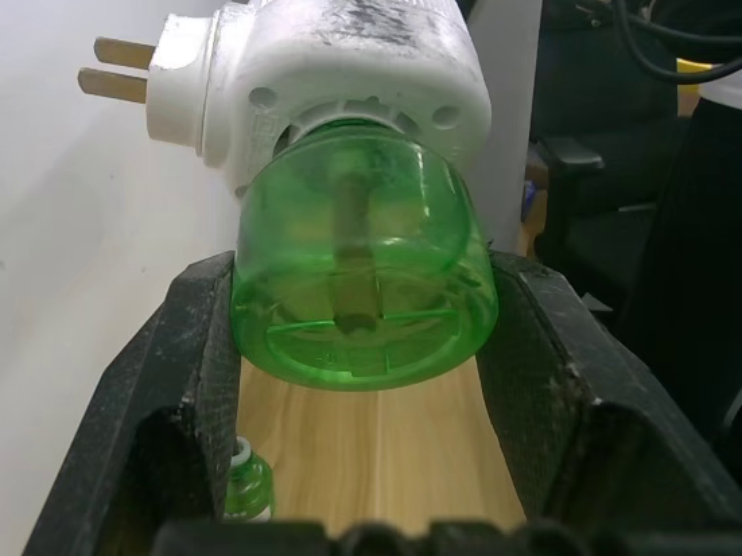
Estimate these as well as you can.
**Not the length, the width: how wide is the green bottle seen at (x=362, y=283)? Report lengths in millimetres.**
The green bottle seen at (x=362, y=283) is approximately 38 millimetres in width.

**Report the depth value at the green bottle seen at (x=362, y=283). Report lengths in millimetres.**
The z-distance from the camera to the green bottle seen at (x=362, y=283) is 76 millimetres.

